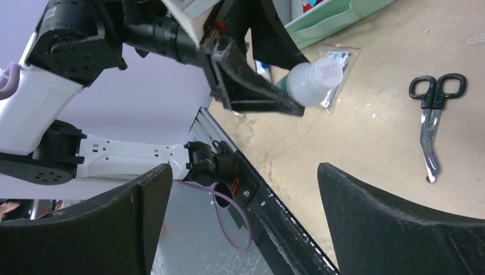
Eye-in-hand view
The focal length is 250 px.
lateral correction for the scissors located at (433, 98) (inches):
10.0 right
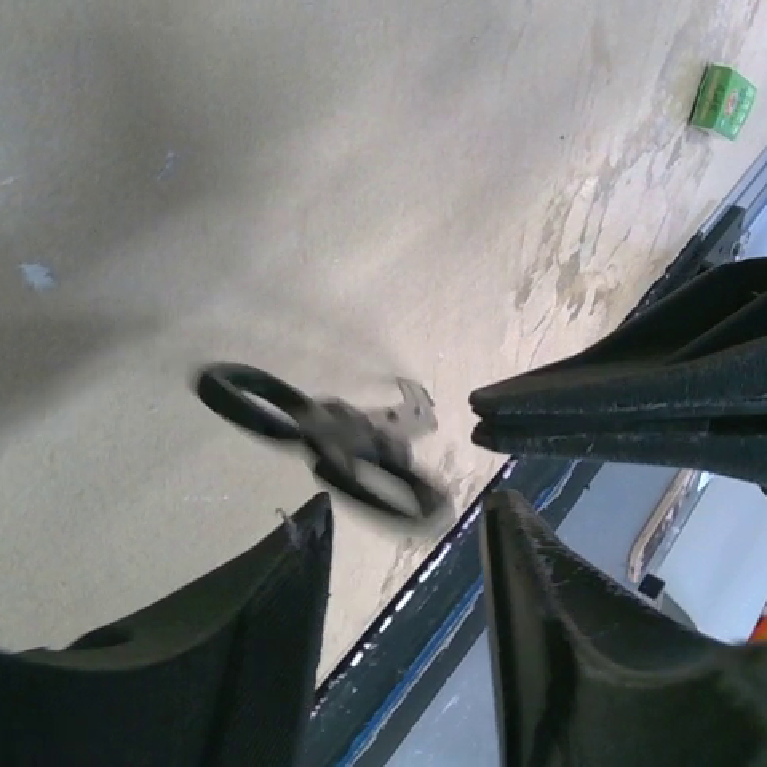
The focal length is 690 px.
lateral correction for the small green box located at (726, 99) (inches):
6.6 right
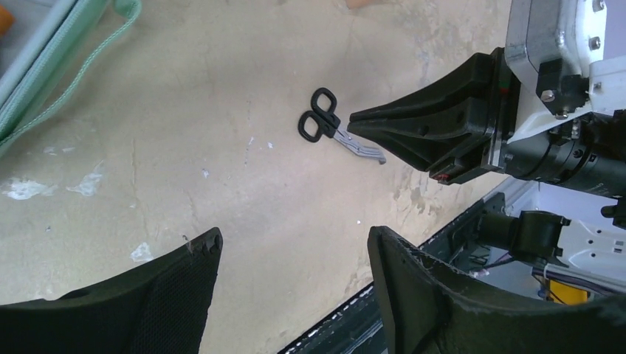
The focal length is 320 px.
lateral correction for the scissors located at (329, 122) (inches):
0.8 right
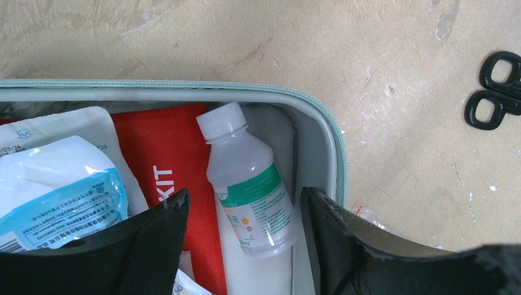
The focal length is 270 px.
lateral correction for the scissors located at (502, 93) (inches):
8.0 right
